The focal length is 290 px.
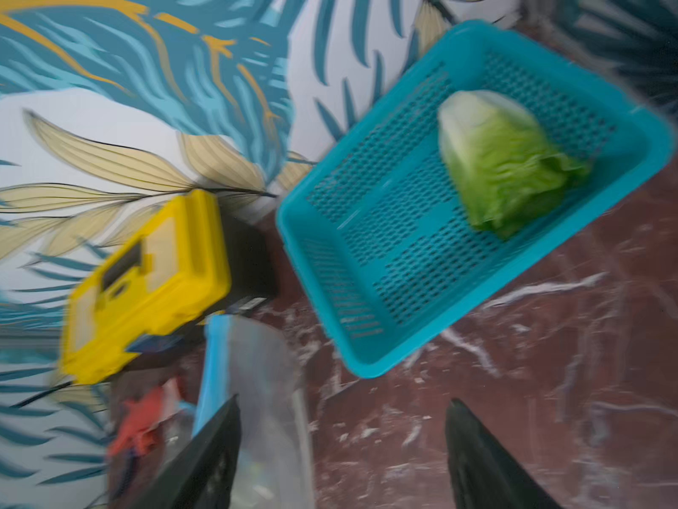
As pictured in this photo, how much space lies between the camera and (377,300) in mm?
426

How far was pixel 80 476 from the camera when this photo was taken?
67.7 centimetres

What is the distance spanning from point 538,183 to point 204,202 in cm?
43.3

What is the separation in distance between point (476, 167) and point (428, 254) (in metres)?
0.13

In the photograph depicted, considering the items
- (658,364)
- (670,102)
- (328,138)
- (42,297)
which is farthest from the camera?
(42,297)

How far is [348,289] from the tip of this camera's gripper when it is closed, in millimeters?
314

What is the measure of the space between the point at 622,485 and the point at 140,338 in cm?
59.7

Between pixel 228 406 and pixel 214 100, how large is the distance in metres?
0.44

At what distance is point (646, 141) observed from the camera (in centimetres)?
23.6

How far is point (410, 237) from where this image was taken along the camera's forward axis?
16.66 inches

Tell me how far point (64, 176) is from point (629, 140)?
2.277 ft

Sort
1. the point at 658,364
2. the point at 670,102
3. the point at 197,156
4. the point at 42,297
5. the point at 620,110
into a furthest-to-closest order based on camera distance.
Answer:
1. the point at 42,297
2. the point at 197,156
3. the point at 670,102
4. the point at 658,364
5. the point at 620,110

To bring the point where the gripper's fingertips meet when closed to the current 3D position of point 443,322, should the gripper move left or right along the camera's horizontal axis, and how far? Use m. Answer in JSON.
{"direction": "right", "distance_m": 0.102}

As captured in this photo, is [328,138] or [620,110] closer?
[620,110]

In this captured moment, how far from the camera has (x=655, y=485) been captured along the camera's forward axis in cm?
26.2

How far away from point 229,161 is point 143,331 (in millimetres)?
287

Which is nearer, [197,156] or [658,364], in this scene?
[658,364]

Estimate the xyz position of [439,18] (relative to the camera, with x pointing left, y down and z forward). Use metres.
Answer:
(-0.153, -0.333, 0.428)

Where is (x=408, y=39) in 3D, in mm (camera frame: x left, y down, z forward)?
(-108, -310, 438)

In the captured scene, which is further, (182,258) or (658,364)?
(182,258)

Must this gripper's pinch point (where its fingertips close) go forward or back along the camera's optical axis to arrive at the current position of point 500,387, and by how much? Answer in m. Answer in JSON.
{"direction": "forward", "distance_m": 0.238}

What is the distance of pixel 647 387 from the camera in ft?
0.91

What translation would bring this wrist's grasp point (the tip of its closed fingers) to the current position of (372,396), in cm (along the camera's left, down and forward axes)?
(-4.6, 13.6, 30.7)

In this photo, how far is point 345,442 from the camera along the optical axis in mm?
407

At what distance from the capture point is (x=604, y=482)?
0.28 m

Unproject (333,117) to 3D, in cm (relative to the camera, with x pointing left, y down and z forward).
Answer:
(1.0, -22.7, 50.4)

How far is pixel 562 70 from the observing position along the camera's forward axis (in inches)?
10.92
